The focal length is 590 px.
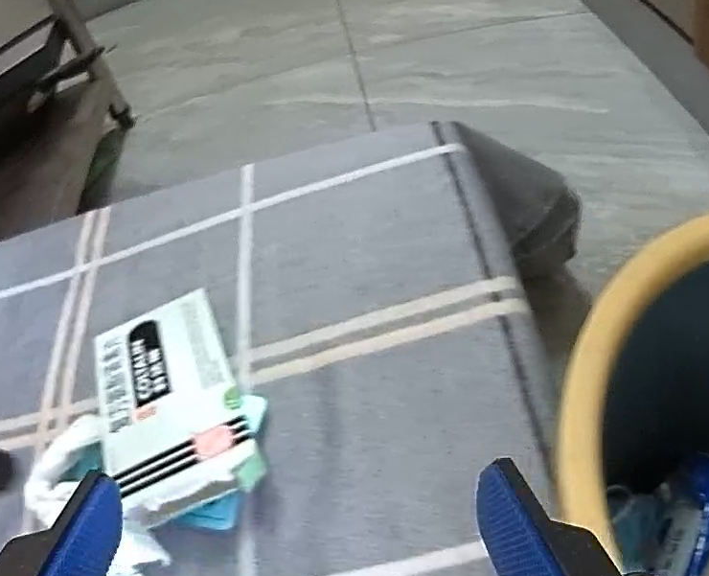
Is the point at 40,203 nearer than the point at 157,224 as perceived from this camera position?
No

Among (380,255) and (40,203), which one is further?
(40,203)

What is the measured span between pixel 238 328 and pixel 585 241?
0.427 m

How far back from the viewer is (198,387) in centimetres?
26.0

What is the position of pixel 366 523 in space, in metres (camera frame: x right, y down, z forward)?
(0.006, 0.098, 0.233)

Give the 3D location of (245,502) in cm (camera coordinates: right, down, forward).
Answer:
(-4.8, 9.7, 25.1)

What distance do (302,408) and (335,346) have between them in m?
0.037

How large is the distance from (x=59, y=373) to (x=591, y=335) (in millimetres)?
297

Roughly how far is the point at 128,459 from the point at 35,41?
0.801 m

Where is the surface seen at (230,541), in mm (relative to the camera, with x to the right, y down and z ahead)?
(-54, 111, 239)

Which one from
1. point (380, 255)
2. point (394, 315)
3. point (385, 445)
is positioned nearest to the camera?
point (385, 445)

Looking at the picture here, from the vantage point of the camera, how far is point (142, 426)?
0.252m

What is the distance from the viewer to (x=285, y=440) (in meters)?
0.268

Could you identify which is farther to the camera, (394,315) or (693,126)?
(693,126)

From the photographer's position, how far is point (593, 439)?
20.2cm

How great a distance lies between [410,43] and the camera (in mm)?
945

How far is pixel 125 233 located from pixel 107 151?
0.626m

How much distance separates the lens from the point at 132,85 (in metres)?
1.090

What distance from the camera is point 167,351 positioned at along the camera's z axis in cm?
28.6

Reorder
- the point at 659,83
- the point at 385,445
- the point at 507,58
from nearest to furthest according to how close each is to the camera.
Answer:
the point at 385,445 → the point at 659,83 → the point at 507,58

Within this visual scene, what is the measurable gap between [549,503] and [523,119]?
63.8cm

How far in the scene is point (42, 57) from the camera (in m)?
0.739

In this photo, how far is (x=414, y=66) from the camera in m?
0.890
